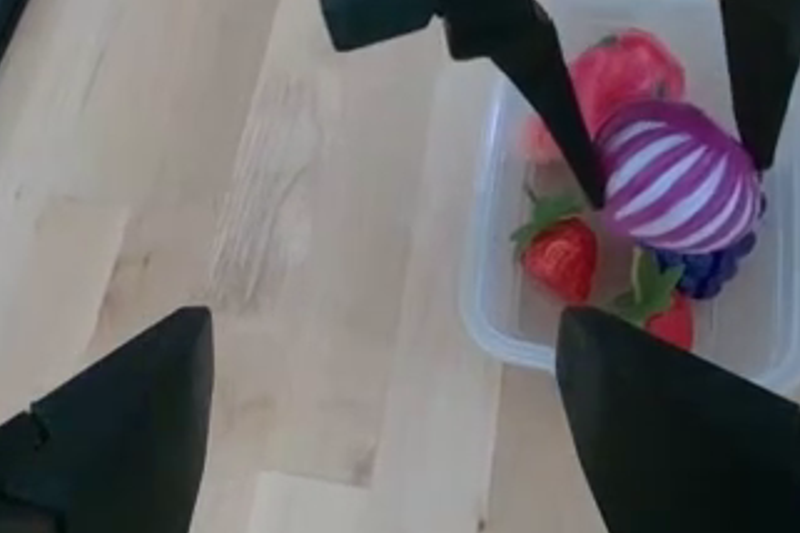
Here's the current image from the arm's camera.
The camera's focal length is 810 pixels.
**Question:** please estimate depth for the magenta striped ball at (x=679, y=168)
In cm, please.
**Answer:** Somewhere near 24.2 centimetres.

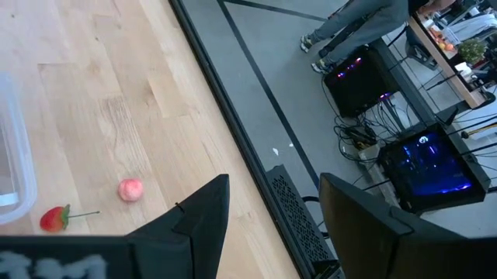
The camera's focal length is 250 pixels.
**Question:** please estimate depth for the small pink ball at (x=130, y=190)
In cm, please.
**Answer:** Somewhere near 31.6 centimetres.

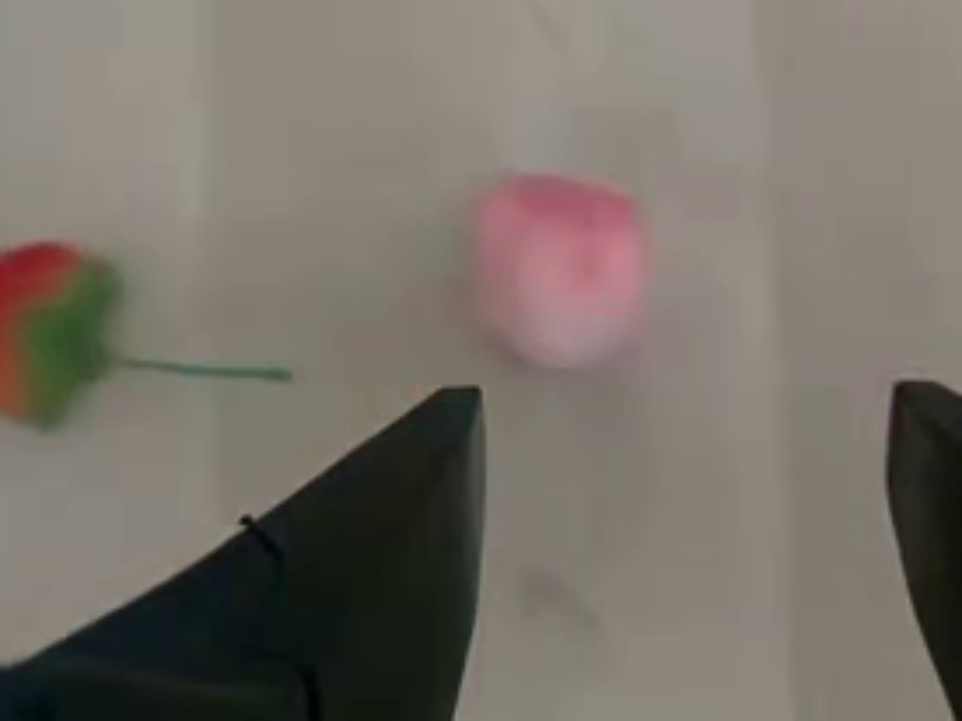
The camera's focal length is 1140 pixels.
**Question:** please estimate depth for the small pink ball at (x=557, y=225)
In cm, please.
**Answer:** Somewhere near 17.1 centimetres.

